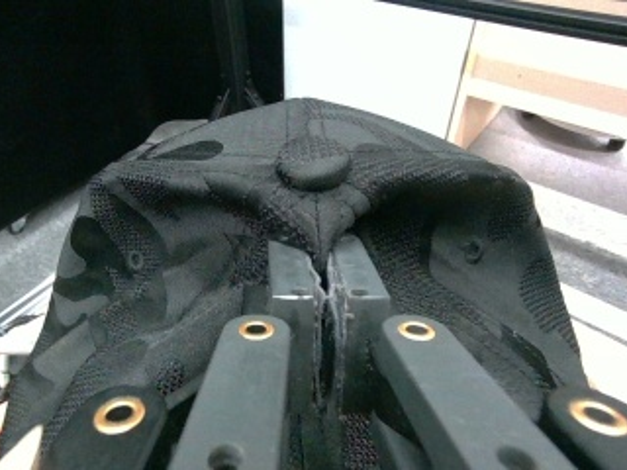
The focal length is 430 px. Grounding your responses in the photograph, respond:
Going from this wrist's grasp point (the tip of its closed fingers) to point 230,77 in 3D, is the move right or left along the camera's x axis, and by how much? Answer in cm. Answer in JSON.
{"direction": "left", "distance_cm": 29.8}

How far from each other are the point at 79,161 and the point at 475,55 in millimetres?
1370

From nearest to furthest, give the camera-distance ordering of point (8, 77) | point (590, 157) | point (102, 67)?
point (8, 77)
point (102, 67)
point (590, 157)

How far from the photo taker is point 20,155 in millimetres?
1297

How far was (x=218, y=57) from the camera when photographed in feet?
4.785

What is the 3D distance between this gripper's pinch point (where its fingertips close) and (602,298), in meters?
1.403

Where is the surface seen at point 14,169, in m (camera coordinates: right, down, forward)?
(-0.979, -0.216, 1.302)

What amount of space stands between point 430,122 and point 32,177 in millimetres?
1371

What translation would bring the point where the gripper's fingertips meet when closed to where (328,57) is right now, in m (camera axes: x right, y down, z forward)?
(0.050, -0.632, 1.398)

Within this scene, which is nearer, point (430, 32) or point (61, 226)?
point (430, 32)

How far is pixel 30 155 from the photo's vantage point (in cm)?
132.6

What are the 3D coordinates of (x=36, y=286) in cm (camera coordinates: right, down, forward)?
(-93.2, 17.5, 134.4)

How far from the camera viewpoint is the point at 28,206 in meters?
1.406

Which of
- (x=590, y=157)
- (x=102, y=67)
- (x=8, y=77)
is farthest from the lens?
(x=590, y=157)

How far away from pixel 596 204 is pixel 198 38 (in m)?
1.480

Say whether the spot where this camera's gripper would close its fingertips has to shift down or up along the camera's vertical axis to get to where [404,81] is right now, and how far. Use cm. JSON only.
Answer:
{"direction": "up", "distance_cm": 51.3}

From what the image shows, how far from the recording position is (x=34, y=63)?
1208mm

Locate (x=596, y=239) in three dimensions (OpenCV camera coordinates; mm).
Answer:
(866, 15, 1392)

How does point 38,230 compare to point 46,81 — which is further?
point 38,230

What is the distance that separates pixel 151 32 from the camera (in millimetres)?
1489

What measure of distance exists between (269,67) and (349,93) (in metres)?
0.306

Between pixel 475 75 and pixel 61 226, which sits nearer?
pixel 475 75

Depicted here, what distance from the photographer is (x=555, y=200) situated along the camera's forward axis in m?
1.514

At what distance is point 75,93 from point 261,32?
0.657 meters

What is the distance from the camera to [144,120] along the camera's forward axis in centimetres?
163.8

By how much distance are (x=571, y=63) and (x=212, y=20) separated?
3.565 ft

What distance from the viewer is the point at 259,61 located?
1.487m
